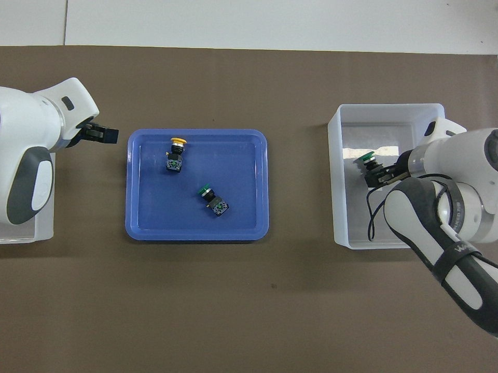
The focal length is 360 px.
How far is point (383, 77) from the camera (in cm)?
92.5
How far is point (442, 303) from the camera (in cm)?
84.9
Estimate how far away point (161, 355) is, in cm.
82.3
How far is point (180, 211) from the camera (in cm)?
86.2
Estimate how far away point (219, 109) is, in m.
0.906
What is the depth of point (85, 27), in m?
0.935
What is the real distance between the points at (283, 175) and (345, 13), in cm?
48.0
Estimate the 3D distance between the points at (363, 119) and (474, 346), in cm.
59.6
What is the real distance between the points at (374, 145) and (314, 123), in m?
0.160
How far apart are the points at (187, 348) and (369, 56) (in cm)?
86.4
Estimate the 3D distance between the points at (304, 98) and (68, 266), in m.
0.720
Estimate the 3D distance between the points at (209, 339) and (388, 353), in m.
0.418
